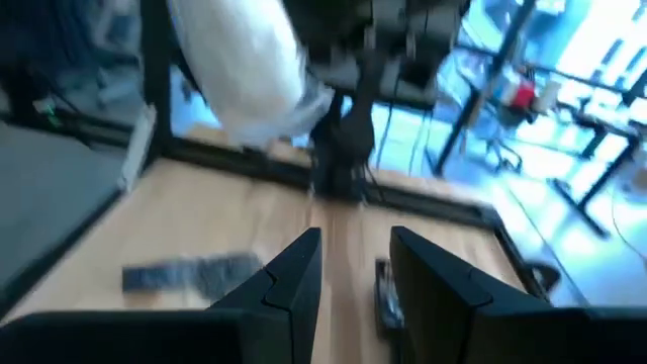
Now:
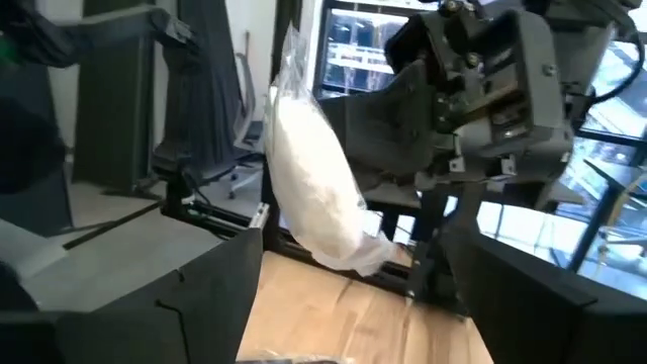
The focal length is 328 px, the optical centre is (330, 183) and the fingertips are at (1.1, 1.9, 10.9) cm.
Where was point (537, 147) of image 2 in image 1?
[433, 30]
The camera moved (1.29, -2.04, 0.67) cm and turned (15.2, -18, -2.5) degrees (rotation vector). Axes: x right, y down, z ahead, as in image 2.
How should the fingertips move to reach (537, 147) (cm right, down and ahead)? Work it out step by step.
Same point in image 1: (433, 30)
Lens distortion: small
With the camera's turn undone = (433, 30) rotated by (-15.2, 18, 2.5) degrees = (553, 118)
Parallax in y = 118 − 147 = -29 px
Pixels from centre = 118 − 183 = -65 px
Depth = (focal length × move down − pixels from centre × move ahead) ÷ parallax = (328 × (-2.04) − (-65) × 0.67) ÷ (-29) = (-669.12 − (-43.55)) ÷ (-29) = -625.57 ÷ (-29) = 21.6 cm
Right of the camera = (x − centre x) × depth ÷ focal length = (537 − 330) × 21.6 ÷ 328 = 13.6 cm
Down from the camera = (y − centre y) × depth ÷ focal length = (147 − 183) × 21.6 ÷ 328 = -2.4 cm
Offset = (right, down, depth) − fingertips = (13.6, -2.4, 21.6) − (1.1, 1.9, 10.9) = (12.5, -4.3, 10.7) cm
Between the fingers? no
